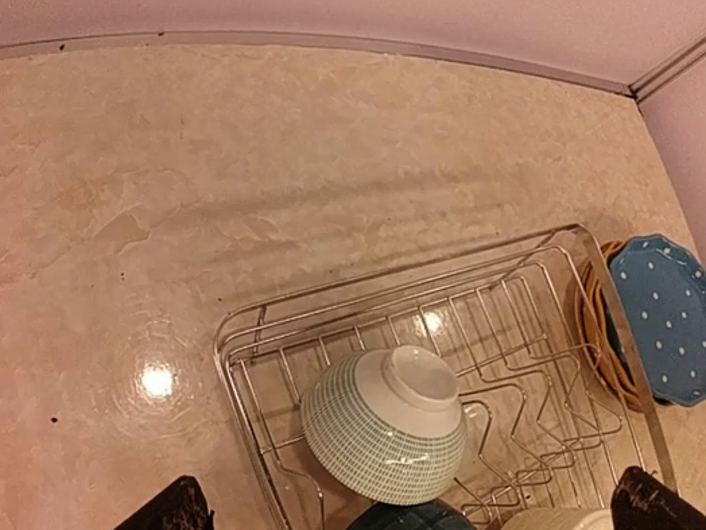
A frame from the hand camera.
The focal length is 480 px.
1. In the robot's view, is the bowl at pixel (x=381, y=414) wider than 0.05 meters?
Yes
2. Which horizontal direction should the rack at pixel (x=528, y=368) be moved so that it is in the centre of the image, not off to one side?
Left
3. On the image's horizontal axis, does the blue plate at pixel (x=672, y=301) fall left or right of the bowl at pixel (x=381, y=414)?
Right
